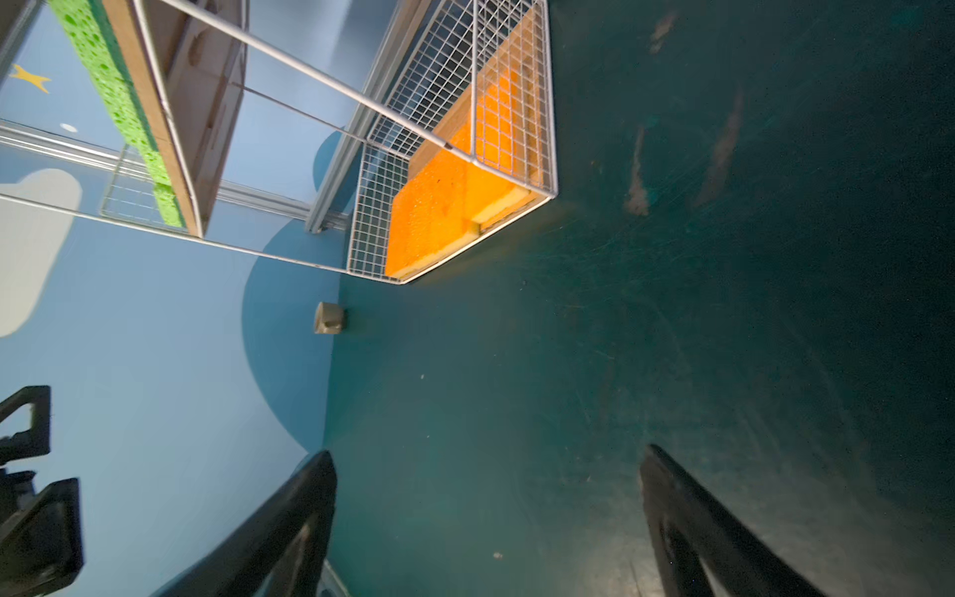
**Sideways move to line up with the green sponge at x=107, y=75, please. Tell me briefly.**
Roughly 19.3cm left for the green sponge at x=107, y=75.

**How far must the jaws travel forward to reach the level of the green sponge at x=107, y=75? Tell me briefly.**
Roughly 13.9cm ahead of the tips.

